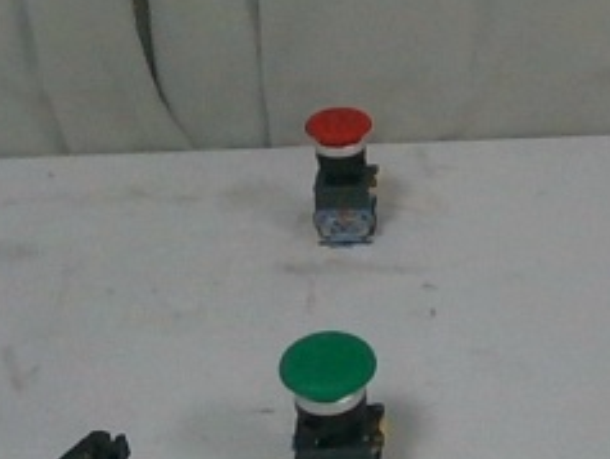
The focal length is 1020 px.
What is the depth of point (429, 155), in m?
0.701
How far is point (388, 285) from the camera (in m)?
0.573
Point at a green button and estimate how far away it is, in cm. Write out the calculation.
Position in the image: (329, 367)
Opposite edges: (280, 366), (375, 366)
Apparent size = 375 - 280 = 95 px
True size ≈ 3.7 cm
Distance = focal length · true size / apparent size = 1020 · 3.7 / 95 = 39.7 cm
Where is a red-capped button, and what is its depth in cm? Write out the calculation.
Position in the image: (334, 129)
Opposite edges: (306, 128), (370, 128)
Apparent size = 370 - 306 = 64 px
True size ≈ 3.6 cm
Distance = focal length · true size / apparent size = 1020 · 3.6 / 64 = 57.4 cm
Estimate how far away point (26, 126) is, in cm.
69.9
